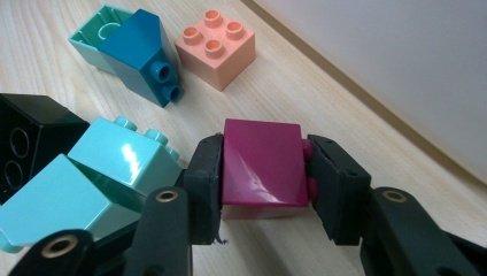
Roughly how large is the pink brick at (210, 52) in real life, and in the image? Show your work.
Physical span ≈ 3.7 cm
Edge pixels: (192, 71), (241, 23)
Apparent span = √((241 - 192)² + (71 - 23)²) = 69 px
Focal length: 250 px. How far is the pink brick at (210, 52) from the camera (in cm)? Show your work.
Depth = focal length × physical span / apparent span = 250 × 3.7 / 69 = 13.4 cm
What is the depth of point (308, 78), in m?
0.139
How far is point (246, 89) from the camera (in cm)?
13.9
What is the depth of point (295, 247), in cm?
10.2
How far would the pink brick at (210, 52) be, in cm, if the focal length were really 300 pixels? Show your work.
Depth = focal length × physical span / apparent span = 300 × 3.7 / 69 = 16.1 cm
